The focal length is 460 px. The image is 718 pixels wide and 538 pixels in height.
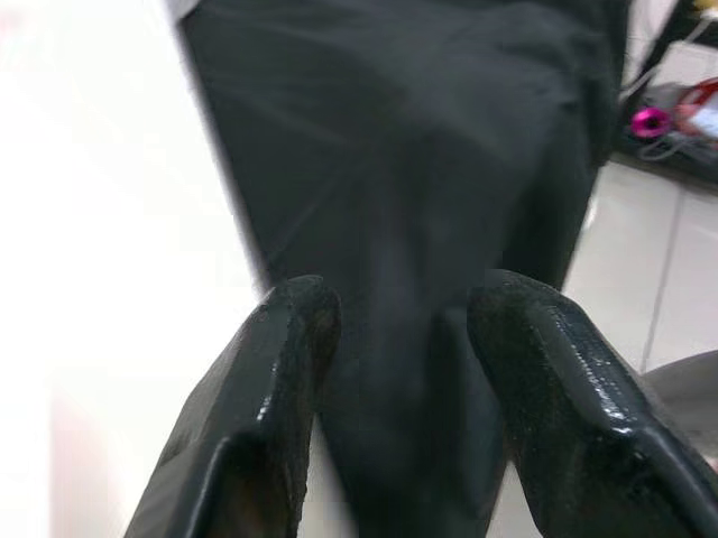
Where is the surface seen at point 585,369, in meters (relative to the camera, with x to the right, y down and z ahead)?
(0.030, 0.014, 0.060)

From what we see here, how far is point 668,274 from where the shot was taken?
2.889 feet

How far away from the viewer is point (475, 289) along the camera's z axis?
94mm

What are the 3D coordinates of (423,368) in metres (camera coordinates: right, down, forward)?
(0.015, 0.025, 0.108)

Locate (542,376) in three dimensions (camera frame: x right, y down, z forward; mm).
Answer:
(27, 16, 66)

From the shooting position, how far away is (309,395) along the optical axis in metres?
0.072

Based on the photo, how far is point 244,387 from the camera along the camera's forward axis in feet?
0.198

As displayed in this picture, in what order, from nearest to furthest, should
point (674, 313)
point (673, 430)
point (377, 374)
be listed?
point (673, 430), point (377, 374), point (674, 313)

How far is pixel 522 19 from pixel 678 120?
0.957 m

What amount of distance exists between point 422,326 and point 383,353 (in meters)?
0.012

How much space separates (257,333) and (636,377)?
55 mm

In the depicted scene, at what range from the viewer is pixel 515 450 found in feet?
0.244

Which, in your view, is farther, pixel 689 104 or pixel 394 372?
pixel 689 104

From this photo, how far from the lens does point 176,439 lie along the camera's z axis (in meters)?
0.060

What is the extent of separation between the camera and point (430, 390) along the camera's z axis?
10.7cm

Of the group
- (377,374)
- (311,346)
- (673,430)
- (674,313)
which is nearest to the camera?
(673,430)

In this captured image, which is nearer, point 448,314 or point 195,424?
point 195,424

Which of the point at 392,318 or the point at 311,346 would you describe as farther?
the point at 392,318

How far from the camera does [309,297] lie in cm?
8.3

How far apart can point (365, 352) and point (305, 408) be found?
4.3 centimetres

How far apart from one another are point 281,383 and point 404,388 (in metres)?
0.052

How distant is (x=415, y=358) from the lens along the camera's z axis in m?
0.109
